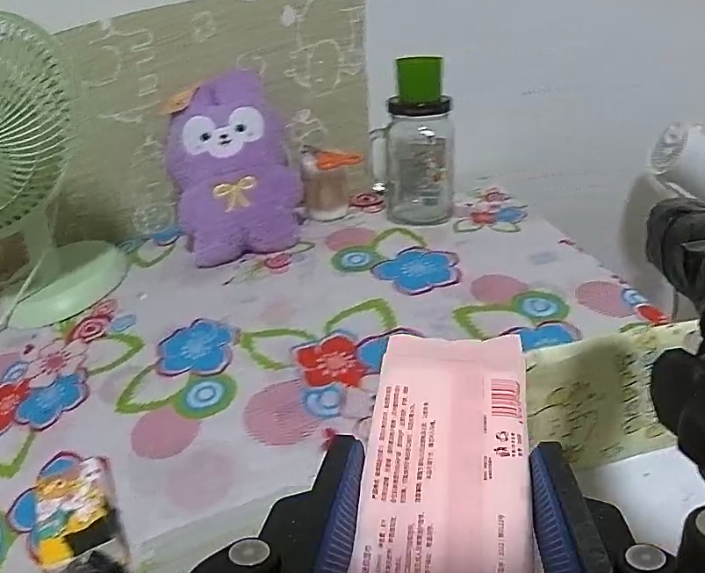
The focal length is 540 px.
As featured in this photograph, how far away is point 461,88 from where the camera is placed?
27.69 inches

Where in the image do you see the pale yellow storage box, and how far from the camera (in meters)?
(599,392), 0.247 meters

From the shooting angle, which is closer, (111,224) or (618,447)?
(618,447)

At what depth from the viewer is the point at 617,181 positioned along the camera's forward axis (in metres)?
0.824

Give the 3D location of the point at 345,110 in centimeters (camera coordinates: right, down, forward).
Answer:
(-1.4, -23.1, 68.8)

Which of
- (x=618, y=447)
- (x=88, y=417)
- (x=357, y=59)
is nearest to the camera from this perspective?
(x=618, y=447)

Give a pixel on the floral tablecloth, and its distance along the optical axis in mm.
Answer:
[226, 392], 397 mm

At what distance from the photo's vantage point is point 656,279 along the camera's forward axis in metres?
0.947

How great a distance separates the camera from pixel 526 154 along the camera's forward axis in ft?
2.526

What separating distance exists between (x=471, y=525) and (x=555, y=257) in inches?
18.41

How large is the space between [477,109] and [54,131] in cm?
54.7

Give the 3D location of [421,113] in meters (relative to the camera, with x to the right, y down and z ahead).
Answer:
(0.071, -0.187, 0.562)

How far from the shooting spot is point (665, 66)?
738mm

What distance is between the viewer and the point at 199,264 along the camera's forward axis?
1.922 ft

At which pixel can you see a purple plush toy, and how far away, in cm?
(231, 177), 56.6 cm

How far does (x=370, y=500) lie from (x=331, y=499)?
21 millimetres

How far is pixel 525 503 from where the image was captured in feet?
0.352

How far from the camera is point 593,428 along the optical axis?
0.256 meters

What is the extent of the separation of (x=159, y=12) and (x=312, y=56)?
206mm

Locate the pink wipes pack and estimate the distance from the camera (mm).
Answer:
(444, 489), 114 mm

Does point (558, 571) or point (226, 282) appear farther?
point (226, 282)
